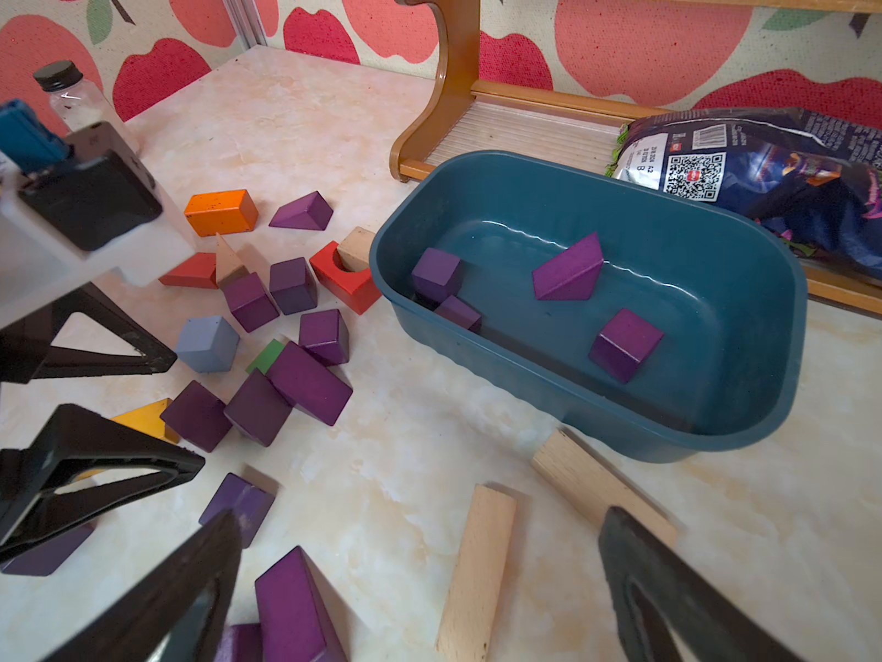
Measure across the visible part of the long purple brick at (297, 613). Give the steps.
True size ≈ 3.4 cm
Opposite edges: (261, 627), (324, 603)
Size in the image = sqrt((324 - 261)^2 + (627 - 603)^2) = 67 px
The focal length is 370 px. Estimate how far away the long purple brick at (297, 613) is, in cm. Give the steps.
Depth = focal length * true size / size in the image = 370 * 3.4 / 67 = 18.8 cm
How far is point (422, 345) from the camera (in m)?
0.288
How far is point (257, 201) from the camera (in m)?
0.414
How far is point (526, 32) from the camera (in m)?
0.433
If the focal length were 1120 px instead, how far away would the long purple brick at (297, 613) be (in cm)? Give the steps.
Depth = focal length * true size / size in the image = 1120 * 3.4 / 67 = 56.8 cm
